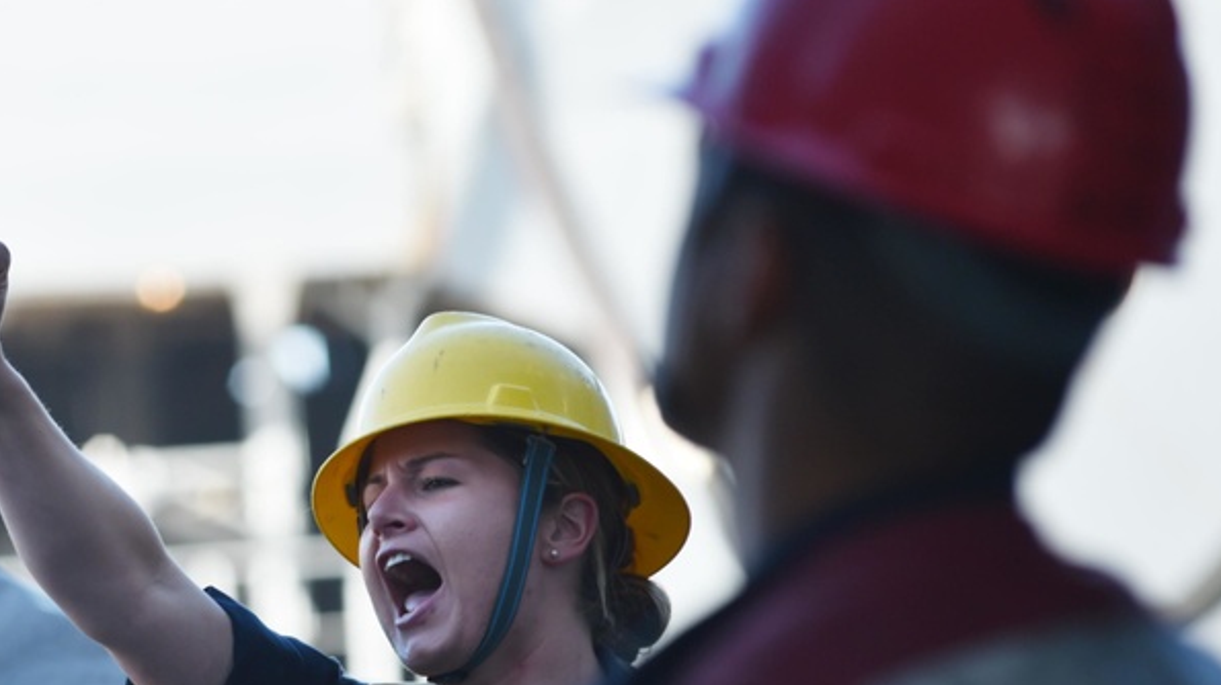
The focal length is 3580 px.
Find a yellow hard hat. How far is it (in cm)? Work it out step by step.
Location: (499, 396)
Edge pixels: (364, 396), (684, 499)
Span in the image = sqrt((684 - 364)^2 + (499 - 396)^2) = 336 px
True span: about 28.8 cm
Depth = focal length * true span / span in the image = 3580 * 28.8 / 336 = 306.9 cm
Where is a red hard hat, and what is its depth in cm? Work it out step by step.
Location: (967, 68)
Edge pixels: (745, 7), (1185, 130)
Span in the image = sqrt((1185 - 745)^2 + (130 - 7)^2) = 457 px
True span: about 24.4 cm
Depth = focal length * true span / span in the image = 3580 * 24.4 / 457 = 191.1 cm
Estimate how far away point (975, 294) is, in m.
1.903
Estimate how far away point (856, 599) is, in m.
1.841
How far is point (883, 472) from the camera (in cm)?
190.0
